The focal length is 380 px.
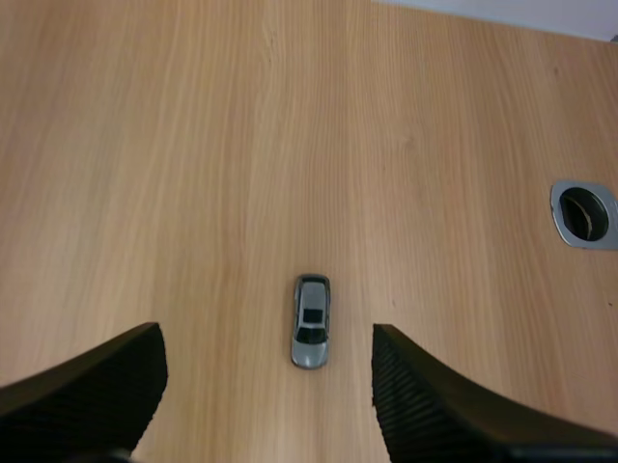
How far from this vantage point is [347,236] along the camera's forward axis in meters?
0.308

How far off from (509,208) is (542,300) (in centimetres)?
8.6

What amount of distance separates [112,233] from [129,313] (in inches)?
2.41

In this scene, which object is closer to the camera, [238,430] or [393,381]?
[393,381]

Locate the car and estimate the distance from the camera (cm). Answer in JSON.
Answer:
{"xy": [311, 319], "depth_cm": 26.2}

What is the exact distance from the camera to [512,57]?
15.68 inches

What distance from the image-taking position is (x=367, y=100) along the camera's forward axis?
34.9 centimetres

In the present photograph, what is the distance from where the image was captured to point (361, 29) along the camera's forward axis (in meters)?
0.372

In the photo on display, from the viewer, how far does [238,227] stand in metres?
0.294

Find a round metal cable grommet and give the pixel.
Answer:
[585,215]

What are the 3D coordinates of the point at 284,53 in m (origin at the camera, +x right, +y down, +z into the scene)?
(-0.025, -0.170, 0.347)

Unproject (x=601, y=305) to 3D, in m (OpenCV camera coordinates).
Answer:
(0.261, 0.063, 0.334)

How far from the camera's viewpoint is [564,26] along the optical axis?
41.3 centimetres

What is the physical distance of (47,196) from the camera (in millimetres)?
274

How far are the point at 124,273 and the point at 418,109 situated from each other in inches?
11.57

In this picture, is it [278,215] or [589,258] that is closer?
[278,215]

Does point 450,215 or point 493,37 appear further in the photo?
point 493,37

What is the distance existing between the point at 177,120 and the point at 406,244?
21.8 cm

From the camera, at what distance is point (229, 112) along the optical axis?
0.320m
